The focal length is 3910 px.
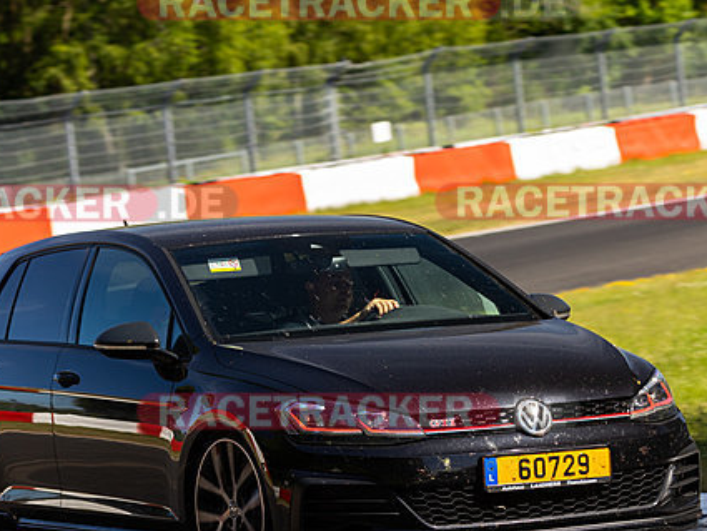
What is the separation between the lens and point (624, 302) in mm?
35474

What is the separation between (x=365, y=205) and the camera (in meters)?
56.3

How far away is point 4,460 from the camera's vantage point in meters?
17.6

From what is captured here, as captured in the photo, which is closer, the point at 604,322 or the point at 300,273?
the point at 300,273

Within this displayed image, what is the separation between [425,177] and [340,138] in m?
2.05

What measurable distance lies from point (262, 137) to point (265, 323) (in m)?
41.9

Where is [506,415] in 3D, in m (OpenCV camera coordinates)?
(0.55, 0.54, 14.14)

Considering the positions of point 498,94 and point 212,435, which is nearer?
point 212,435

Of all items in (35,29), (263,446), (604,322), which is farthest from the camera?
(35,29)

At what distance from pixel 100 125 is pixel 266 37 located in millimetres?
22769

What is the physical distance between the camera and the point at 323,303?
52.8ft

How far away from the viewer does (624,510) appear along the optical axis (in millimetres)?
14545

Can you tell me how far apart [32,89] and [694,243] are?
32.5 metres

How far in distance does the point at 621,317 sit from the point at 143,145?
22770 mm

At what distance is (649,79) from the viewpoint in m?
65.0

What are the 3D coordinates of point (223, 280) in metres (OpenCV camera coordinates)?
(-0.53, 0.06, 16.11)

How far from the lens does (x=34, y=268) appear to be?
717 inches

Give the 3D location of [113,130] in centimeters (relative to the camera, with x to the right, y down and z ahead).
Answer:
(-337, -190, 5505)

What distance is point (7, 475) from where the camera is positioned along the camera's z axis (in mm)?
17598

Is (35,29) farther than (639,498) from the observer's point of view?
Yes

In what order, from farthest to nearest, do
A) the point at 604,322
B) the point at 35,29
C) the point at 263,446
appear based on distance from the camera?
1. the point at 35,29
2. the point at 604,322
3. the point at 263,446

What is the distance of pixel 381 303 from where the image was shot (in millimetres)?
16392

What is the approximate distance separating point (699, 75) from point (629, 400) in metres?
52.0
